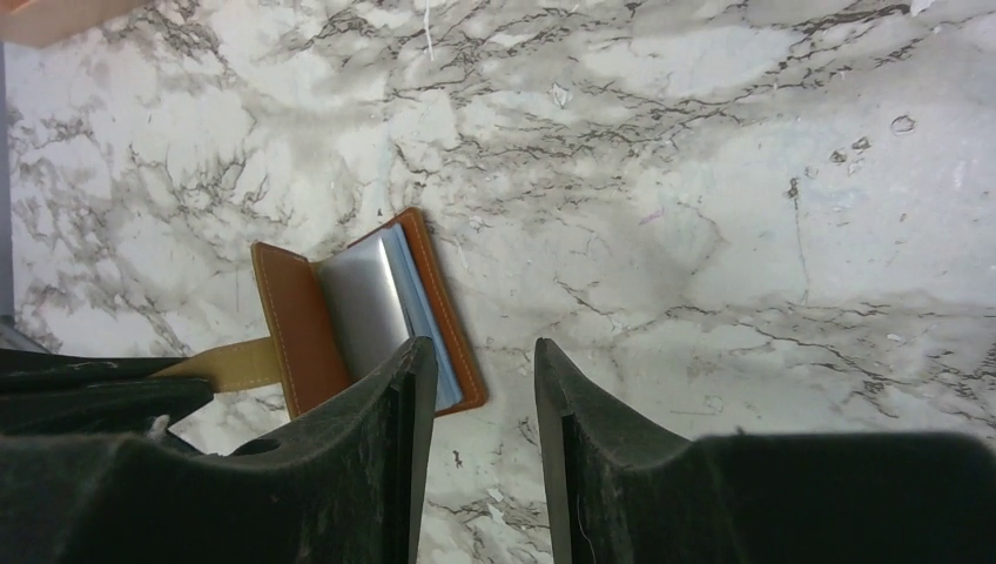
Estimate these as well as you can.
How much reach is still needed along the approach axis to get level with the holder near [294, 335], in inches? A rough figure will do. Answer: about 2in
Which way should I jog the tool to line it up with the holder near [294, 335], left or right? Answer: left
